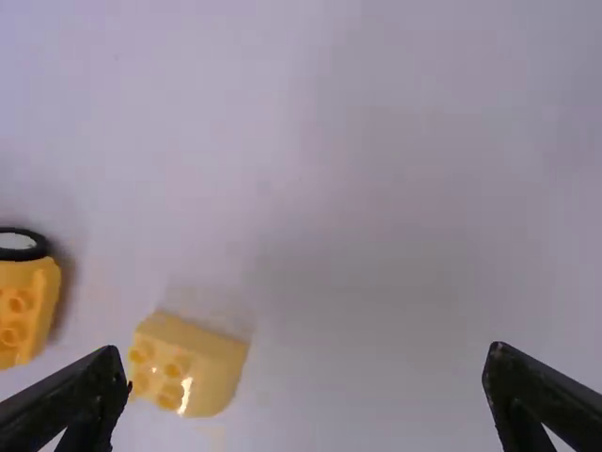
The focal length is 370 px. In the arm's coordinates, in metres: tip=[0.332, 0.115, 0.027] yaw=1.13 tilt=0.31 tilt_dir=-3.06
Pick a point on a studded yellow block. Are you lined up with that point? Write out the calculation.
Studded yellow block: pixel (184, 366)
Spot straight below the gripper: (328, 284)
Gap right in the image ≈ -0.058 m
Gap up in the image ≈ -0.030 m
Image right, in the arm's axes = (cos(yaw), sin(yaw)) = (cos(1.13), sin(1.13)) = (0.427, 0.904)
Image up, in the arm's axes = (-sin(yaw), cos(yaw)) = (-0.904, 0.427)
Move = gap right · image right + gap up · image up = -0.058 · (0.427, 0.904) + (-0.030) · (-0.904, 0.427) = (0.002, -0.065) m
Target = tip + move = (0.332, 0.115) + (0.002, -0.065) = (0.334, 0.050) m
Length of the move = √(0.002² + (-0.065)²) = 0.065 m
Lined up (within 0.02 m)? 0.065 ≥ 0.02, so no
